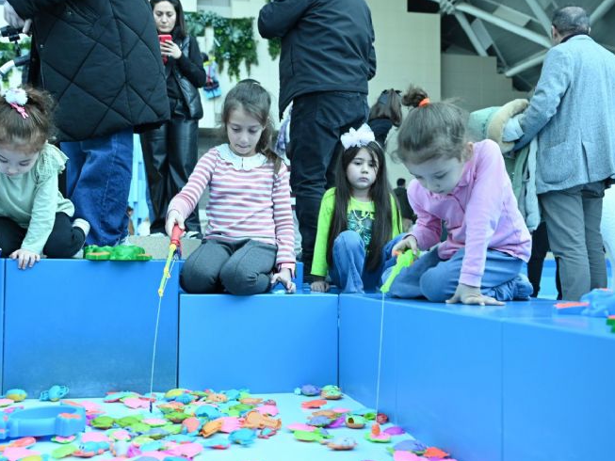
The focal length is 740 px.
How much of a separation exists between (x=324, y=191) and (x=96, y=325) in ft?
3.87

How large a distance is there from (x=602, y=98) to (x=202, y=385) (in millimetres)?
2018

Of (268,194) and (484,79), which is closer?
(268,194)

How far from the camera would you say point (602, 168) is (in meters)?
3.10

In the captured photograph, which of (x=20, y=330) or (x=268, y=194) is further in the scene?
(x=268, y=194)

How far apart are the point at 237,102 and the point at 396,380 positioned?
3.97ft

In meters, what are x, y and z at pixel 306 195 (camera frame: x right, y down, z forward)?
(0.00, -0.15, 3.17)

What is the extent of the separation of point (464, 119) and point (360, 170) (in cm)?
101

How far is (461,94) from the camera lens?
1157 centimetres

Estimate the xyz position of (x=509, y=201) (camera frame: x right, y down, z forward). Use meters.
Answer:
(0.61, -0.09, 2.28)

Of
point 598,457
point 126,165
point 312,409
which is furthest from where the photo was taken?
point 126,165

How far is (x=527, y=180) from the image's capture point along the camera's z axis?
323 centimetres

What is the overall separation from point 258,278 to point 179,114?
1434 millimetres

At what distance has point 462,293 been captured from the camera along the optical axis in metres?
2.07

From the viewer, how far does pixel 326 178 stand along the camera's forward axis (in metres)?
3.21

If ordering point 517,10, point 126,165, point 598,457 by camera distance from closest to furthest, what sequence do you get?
1. point 598,457
2. point 126,165
3. point 517,10

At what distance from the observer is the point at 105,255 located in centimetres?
241

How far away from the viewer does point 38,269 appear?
2.37 metres

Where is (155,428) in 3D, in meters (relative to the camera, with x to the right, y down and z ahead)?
(-0.40, 0.52, 1.94)

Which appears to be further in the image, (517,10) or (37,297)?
(517,10)

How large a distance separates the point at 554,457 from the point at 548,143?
2.08 m

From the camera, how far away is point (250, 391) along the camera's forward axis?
2.50 m

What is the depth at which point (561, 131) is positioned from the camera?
317 centimetres
